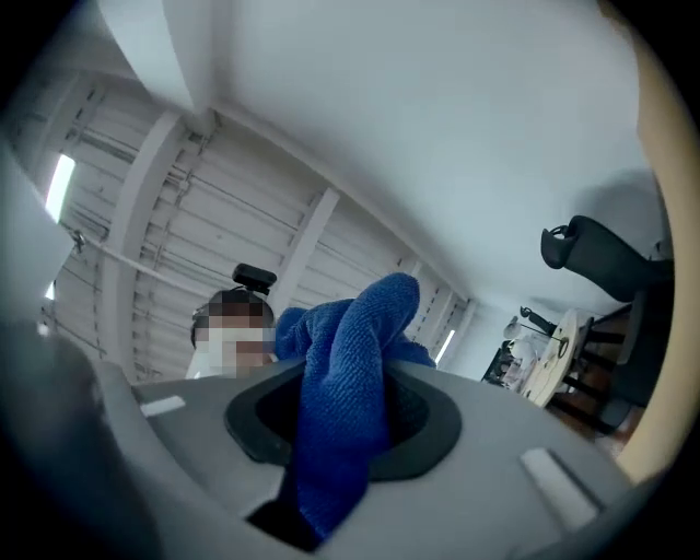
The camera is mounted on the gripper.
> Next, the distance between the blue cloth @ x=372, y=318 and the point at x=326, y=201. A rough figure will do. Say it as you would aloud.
one hundred fifty-five centimetres
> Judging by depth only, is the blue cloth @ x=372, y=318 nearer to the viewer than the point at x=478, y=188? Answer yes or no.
yes
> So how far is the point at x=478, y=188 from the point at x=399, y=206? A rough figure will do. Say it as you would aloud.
seventy-two centimetres
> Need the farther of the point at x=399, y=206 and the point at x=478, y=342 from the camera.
the point at x=478, y=342
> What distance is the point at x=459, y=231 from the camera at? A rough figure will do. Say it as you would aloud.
one hundred twenty-six centimetres
